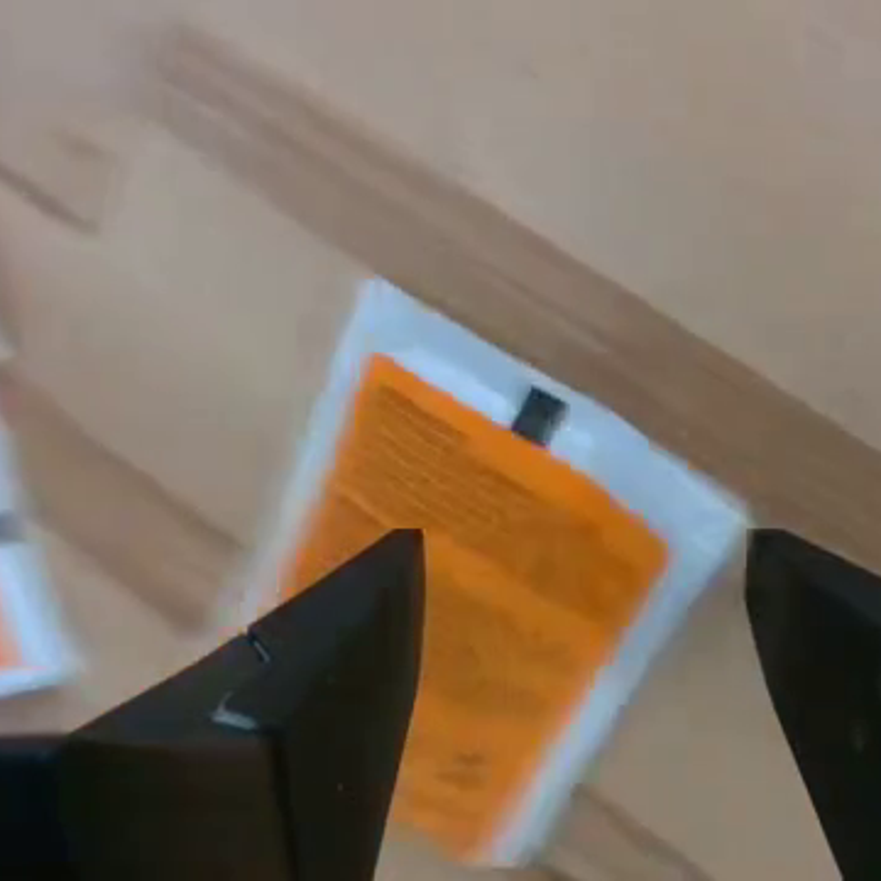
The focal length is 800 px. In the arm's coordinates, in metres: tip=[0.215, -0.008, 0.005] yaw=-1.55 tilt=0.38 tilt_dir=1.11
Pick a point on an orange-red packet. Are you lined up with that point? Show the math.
Orange-red packet: at (576, 529)
Where the gripper would land: (627, 540)
Offset right in the picture ≈ -0.008 m
Offset up in the picture ≈ 0.001 m
Picture right, in the arm's axes = (cos(yaw), sin(yaw)) = (cos(-1.55), sin(-1.55)) = (0.021, -1.000)
Picture up, in the arm's axes = (-sin(yaw), cos(yaw)) = (1.000, 0.021)
Move = offset right × picture right + offset up × picture up = -0.008 × (0.021, -1.000) + 0.001 × (1.000, 0.021) = (0.001, 0.008) m
New position = tip + move = (0.215, -0.008) + (0.001, 0.008) = (0.216, 0.000) m
Length of the move = √(0.001² + 0.008²) = 0.008 m
Lined up (within 0.02 m)? 0.008 < 0.02, so yes
